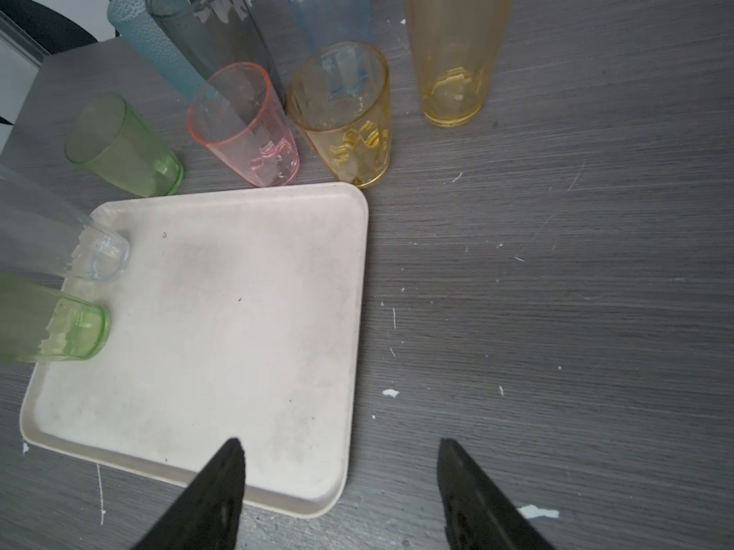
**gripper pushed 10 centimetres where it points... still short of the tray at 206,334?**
yes

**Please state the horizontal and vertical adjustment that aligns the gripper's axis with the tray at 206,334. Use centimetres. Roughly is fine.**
14 left; 10 down

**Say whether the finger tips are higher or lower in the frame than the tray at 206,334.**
lower

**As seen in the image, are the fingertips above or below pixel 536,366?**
below

